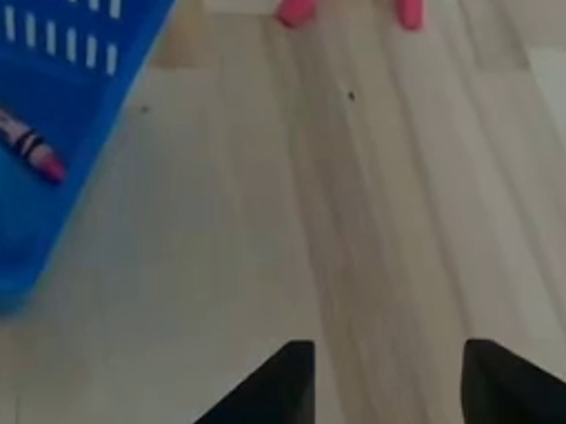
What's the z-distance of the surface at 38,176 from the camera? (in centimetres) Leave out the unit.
23.5
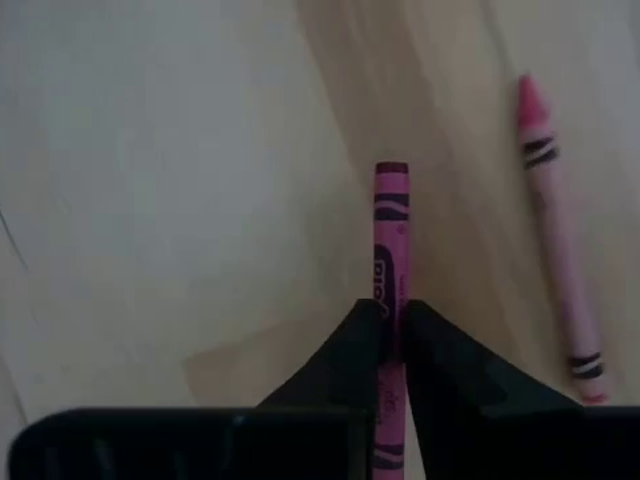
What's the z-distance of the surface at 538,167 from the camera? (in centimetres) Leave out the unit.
11.9
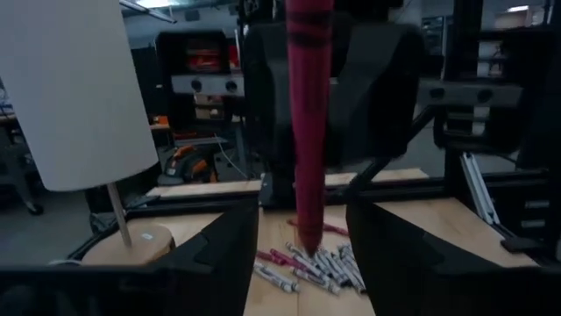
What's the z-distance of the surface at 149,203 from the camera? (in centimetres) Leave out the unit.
69.0
